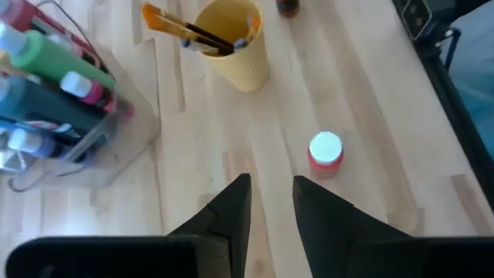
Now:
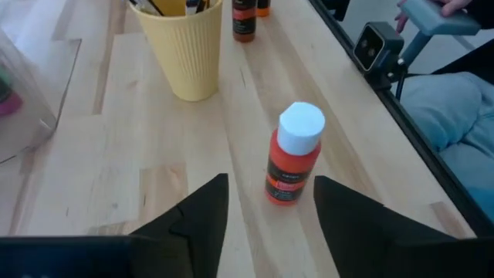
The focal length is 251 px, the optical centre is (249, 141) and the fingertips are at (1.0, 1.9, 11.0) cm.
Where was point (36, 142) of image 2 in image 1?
[152, 137]
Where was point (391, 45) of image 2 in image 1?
[439, 16]
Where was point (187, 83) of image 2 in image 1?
[245, 80]
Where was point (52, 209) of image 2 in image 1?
[176, 184]
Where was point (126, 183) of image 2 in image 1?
[214, 164]
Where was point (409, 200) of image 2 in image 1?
[431, 173]
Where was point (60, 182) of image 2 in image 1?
[175, 165]
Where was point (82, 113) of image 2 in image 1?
[174, 110]
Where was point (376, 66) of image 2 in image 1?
[423, 36]
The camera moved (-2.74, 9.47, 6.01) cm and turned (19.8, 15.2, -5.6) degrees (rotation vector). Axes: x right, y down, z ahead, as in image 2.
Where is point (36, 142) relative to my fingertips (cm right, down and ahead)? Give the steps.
In image 1: (152, 137)
Lens distortion: small
Without the rotation = (152, 137) rotated by (-19.8, -15.2, 5.6) degrees = (52, 218)
Shift in y = 218 - 142 = 76 px
Pixels from centre = 218 - 141 = 77 px
Depth = (focal length * move down - pixels from centre * move ahead) / shift = (251 * 9.47 - 77 * 6.01) / 76 = (2376.97 - 462.77) / 76 = 1914.2 / 76 = 25.2 cm
Right of the camera ~ -21.6 cm
Down from the camera ~ 0.1 cm
Offset = (right, down, depth) - fingertips = (-21.6, 0.1, 25.2) - (1.0, 1.9, 11.0) = (-22.6, -1.8, 14.2) cm
Would closing now pinch that exact spot? no
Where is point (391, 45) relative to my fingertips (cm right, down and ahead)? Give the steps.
In image 1: (439, 16)
Lens distortion: small
Without the rotation = (439, 16) rotated by (-19.8, -15.2, 5.6) degrees = (344, 133)
Shift in y = 133 - 45 = 88 px
Pixels from centre = 133 - 141 = -8 px
Depth = (focal length * move down - pixels from centre * move ahead) / shift = (251 * 9.47 - (-8) * 6.01) / 88 = (2376.97 - (-48.08)) / 88 = 2425.05 / 88 = 27.6 cm
Right of the camera ~ 15.9 cm
Down from the camera ~ -10.7 cm
Offset = (right, down, depth) - fingertips = (15.9, -10.7, 27.6) - (1.0, 1.9, 11.0) = (14.9, -12.6, 16.6) cm
Would closing now pinch that exact spot? no
